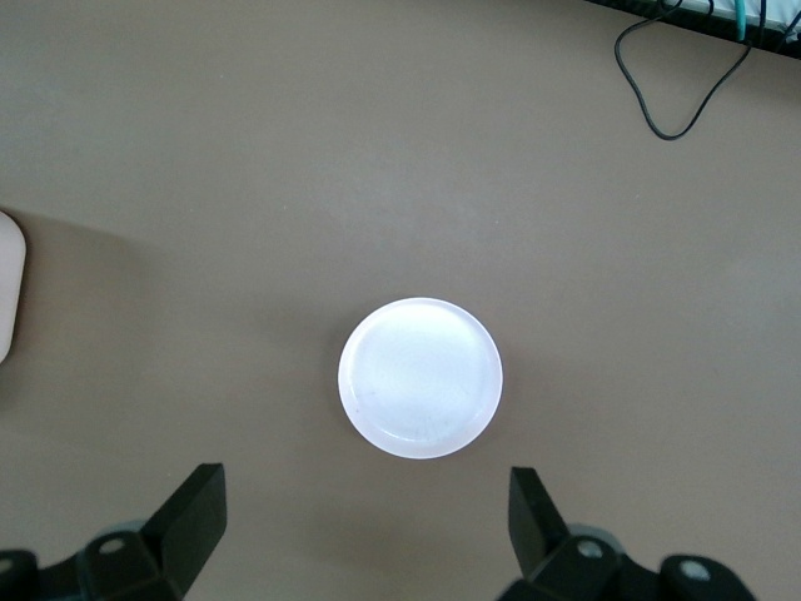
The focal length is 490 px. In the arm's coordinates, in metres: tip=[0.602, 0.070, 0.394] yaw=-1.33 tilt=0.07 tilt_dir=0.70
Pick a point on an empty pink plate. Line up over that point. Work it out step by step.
Empty pink plate: pixel (421, 376)
Where the gripper would land: (401, 335)
Offset right in the picture ≈ 0.023 m
Offset up in the picture ≈ -0.047 m
Picture right, in the arm's axes = (cos(yaw), sin(yaw)) = (cos(-1.33), sin(-1.33)) = (0.238, -0.971)
Picture up, in the arm's axes = (-sin(yaw), cos(yaw)) = (0.971, 0.238)
Move = offset right · picture right + offset up · picture up = 0.023 · (0.238, -0.971) + (-0.047) · (0.971, 0.238) = (-0.040, -0.034) m
Goal = tip + move = (0.602, 0.070) + (-0.040, -0.034) = (0.562, 0.036) m
Distance to move = √((-0.040)² + (-0.034)²) = 0.052 m
Lined up already (within 0.02 m)? 0.052 ≥ 0.02, so no
